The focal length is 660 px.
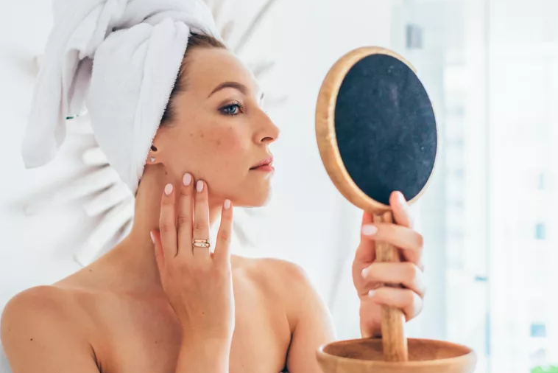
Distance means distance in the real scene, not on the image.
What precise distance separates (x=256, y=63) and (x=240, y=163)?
1.92ft

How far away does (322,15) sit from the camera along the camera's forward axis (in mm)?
1677

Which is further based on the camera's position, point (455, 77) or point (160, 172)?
point (455, 77)

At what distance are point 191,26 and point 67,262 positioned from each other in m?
0.42

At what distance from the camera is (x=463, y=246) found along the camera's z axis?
2194 millimetres

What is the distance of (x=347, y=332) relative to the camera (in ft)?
5.85

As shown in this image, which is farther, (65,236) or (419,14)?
(419,14)

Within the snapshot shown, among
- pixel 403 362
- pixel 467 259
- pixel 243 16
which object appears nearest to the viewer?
pixel 403 362

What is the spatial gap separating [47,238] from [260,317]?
1.16ft

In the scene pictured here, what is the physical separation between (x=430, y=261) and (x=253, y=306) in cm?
127

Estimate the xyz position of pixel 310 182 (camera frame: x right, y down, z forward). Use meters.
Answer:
(0.08, -0.01, 1.65)

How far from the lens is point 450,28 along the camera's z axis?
7.39ft

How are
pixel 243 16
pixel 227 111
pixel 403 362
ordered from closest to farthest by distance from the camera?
pixel 403 362 → pixel 227 111 → pixel 243 16

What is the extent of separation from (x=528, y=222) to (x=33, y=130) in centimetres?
165

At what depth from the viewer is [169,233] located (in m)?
0.85

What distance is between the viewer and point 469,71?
222 centimetres

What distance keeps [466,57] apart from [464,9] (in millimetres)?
165

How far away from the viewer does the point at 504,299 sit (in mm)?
2138

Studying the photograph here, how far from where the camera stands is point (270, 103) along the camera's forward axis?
4.90 ft

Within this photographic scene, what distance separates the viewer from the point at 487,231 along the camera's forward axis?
2.17 m

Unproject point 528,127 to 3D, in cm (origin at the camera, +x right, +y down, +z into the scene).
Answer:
(79, -19, 213)

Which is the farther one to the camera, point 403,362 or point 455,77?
point 455,77

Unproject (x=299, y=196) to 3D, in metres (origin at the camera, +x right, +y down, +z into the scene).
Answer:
(0.05, 0.02, 1.62)
